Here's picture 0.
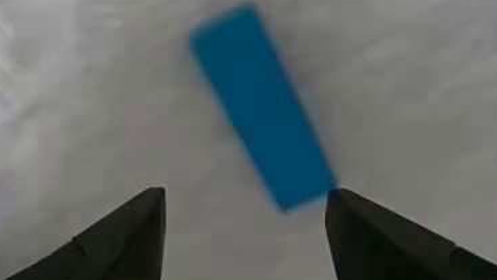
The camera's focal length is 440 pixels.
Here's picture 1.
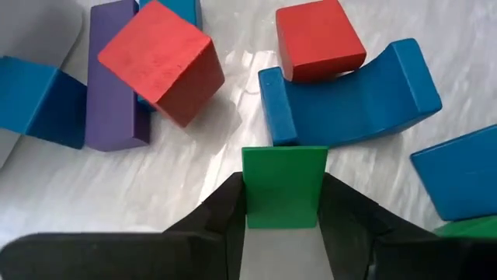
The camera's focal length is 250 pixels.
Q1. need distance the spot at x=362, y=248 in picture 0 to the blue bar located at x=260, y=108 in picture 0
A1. About 7.4 cm

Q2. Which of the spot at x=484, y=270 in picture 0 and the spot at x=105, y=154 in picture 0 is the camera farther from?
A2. The spot at x=105, y=154 in picture 0

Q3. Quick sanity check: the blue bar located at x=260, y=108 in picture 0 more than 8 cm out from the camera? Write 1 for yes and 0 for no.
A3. 1

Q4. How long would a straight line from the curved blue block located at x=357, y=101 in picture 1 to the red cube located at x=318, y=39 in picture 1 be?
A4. About 3.1 cm

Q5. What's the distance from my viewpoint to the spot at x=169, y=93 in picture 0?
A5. About 16.3 cm

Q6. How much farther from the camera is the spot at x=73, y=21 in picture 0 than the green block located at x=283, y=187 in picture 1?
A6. 5.4 cm

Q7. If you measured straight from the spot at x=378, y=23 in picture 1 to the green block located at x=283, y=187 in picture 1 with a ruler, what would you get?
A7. About 10.1 cm

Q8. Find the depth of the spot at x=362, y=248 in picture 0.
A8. About 9.0 cm

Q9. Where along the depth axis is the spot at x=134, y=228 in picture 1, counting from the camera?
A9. About 11.5 cm

